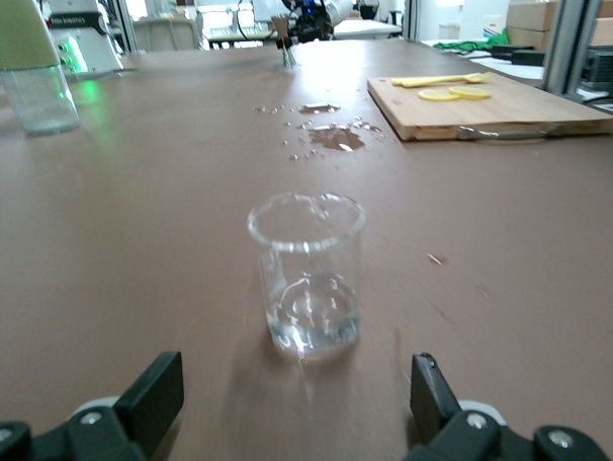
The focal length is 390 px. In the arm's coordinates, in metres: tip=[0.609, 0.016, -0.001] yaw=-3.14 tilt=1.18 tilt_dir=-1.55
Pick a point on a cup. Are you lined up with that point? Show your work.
Cup: at (307, 235)
Spot straight below the gripper: (301, 370)
Gap right in the picture ≈ -0.002 m
Gap up in the picture ≈ 0.113 m
Picture right, in the arm's axes = (cos(yaw), sin(yaw)) = (cos(-3.14), sin(-3.14)) = (-1.000, -0.002)
Picture up, in the arm's axes = (-sin(yaw), cos(yaw)) = (0.002, -1.000)
Move = gap right × picture right + gap up × picture up = -0.002 × (-1.000, -0.002) + 0.113 × (0.002, -1.000) = (0.002, -0.113) m
Goal = tip + move = (0.609, 0.016) + (0.002, -0.113) = (0.611, -0.097) m
Distance to move = √(0.002² + (-0.113)²) = 0.113 m
Lined up (within 0.02 m)? 0.113 ≥ 0.02, so no
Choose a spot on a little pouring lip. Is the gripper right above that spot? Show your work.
Little pouring lip: at (281, 245)
Spot straight below the gripper: (301, 370)
Gap right in the picture ≈ -0.016 m
Gap up in the picture ≈ 0.091 m
Picture right, in the arm's axes = (cos(yaw), sin(yaw)) = (cos(-3.14), sin(-3.14)) = (-1.000, -0.002)
Picture up, in the arm's axes = (-sin(yaw), cos(yaw)) = (0.002, -1.000)
Move = gap right × picture right + gap up × picture up = -0.016 × (-1.000, -0.002) + 0.091 × (0.002, -1.000) = (0.016, -0.091) m
Goal = tip + move = (0.609, 0.016) + (0.016, -0.091) = (0.625, -0.075) m
Distance to move = √(0.016² + (-0.091)²) = 0.092 m
Lined up (within 0.02 m)? 0.092 ≥ 0.02, so no
